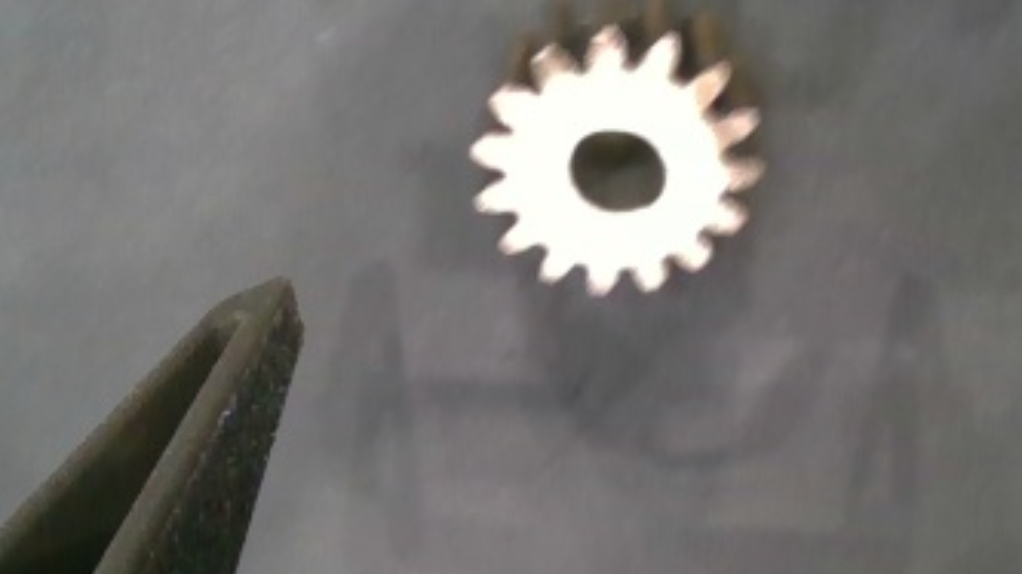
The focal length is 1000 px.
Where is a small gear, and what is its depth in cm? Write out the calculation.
Pixel: (593, 96)
Endpoints: (602, 29), (629, 273)
Size in pixels = sqrt((629 - 602)^2 + (273 - 29)^2) = 245 px
True size: about 3.7 cm
Distance = focal length * true size / size in pixels = 1000 * 3.7 / 245 = 15.1 cm
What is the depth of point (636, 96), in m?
0.138
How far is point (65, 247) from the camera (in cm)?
18.2
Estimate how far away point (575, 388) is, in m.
0.201
